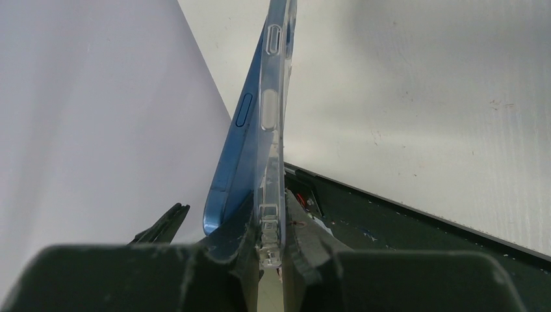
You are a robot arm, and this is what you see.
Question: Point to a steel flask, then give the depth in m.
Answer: I don't see a steel flask.

